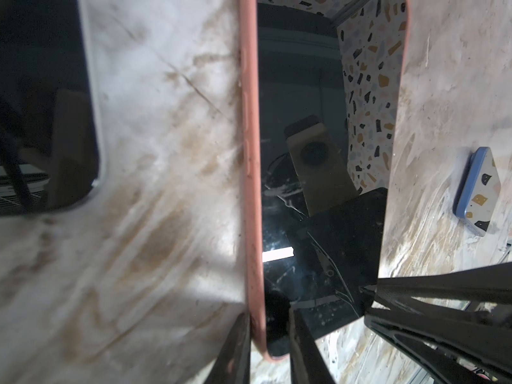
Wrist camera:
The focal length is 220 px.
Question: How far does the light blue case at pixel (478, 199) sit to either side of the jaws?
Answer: Right: 229 mm.

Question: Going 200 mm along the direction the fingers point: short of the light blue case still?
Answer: No.

